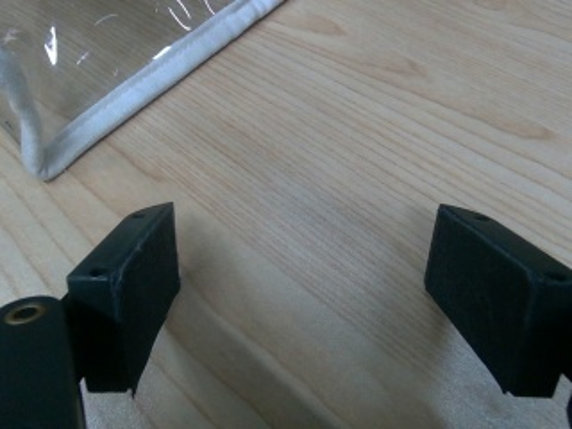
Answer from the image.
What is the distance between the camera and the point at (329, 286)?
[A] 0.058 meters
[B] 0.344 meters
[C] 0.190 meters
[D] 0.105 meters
[D] 0.105 meters
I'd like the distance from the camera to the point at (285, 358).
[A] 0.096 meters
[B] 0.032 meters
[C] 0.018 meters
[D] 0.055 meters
[A] 0.096 meters
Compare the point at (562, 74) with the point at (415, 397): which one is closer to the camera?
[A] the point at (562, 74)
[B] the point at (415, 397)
[B] the point at (415, 397)
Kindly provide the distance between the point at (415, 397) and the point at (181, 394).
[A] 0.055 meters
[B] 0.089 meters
[A] 0.055 meters
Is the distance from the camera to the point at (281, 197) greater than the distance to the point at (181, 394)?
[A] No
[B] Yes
[B] Yes
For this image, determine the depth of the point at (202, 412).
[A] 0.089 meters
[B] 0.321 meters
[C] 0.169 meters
[A] 0.089 meters
